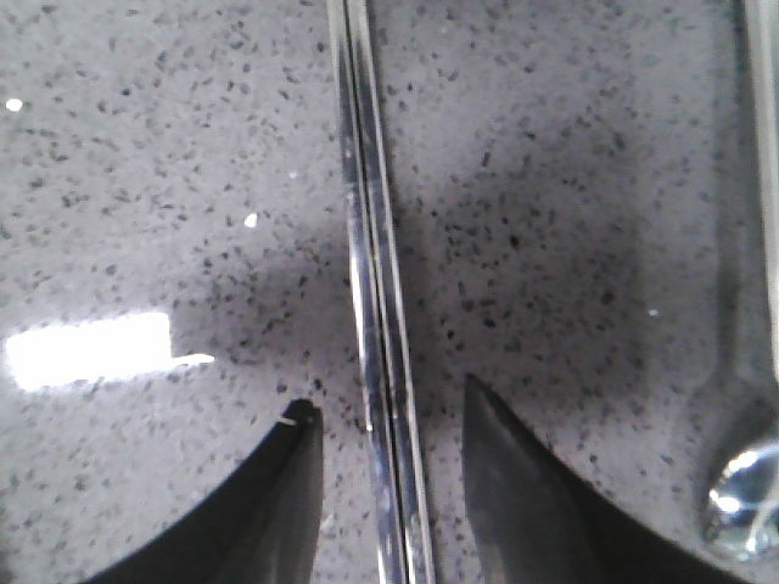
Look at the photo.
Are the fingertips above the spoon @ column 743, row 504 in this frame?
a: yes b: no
a
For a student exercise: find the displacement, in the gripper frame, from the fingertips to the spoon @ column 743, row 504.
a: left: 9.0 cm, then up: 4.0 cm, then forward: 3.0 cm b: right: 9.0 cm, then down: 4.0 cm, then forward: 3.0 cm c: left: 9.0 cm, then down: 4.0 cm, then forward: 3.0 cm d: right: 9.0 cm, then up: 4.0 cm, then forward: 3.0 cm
b
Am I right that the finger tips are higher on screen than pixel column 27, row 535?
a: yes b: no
a
